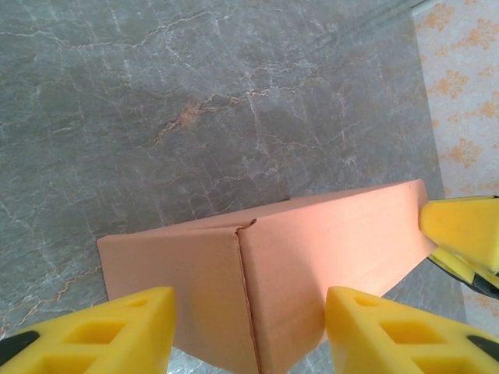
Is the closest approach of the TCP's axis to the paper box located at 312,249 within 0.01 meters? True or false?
false

